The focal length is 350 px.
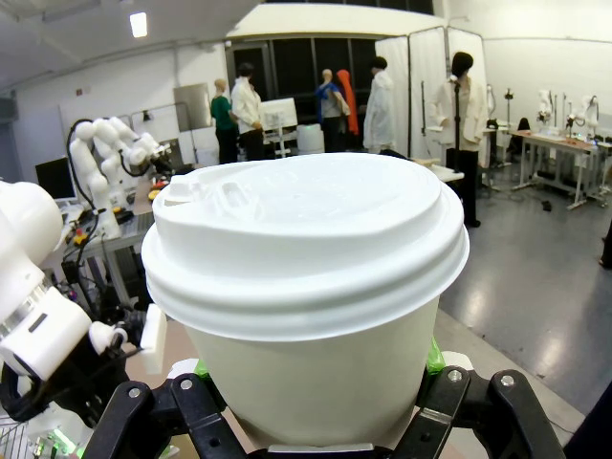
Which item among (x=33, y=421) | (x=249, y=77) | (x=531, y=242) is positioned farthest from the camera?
(x=249, y=77)

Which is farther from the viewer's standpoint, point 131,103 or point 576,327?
point 131,103

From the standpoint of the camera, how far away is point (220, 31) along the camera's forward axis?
4996 mm

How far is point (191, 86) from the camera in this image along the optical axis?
18.431ft

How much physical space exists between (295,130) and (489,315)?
4226 millimetres

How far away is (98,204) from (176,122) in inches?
174.38

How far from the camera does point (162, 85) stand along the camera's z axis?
5440 mm

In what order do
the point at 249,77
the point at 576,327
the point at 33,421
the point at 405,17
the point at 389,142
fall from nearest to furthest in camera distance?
the point at 33,421 < the point at 576,327 < the point at 389,142 < the point at 249,77 < the point at 405,17

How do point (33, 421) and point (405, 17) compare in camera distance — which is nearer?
point (33, 421)

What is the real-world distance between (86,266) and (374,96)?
10.255 ft

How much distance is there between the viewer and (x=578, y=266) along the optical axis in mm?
2381

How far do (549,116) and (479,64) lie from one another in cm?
128.7

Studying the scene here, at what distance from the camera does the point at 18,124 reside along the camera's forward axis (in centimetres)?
425.0

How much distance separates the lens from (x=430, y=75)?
13.549ft

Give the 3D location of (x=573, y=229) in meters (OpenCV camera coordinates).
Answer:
(2.893, -0.083, 2.991)

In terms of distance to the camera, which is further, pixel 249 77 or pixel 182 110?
pixel 182 110

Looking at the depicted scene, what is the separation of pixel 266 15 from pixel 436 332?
5.954 metres

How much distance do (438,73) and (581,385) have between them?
3936mm

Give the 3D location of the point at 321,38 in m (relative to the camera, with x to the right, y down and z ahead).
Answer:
(0.324, -3.966, 6.198)

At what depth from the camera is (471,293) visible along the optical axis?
2.312m

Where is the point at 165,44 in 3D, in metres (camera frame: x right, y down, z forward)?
(-2.482, -3.433, 5.210)

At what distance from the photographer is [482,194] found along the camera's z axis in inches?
165.56

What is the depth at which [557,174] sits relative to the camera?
164.44 inches
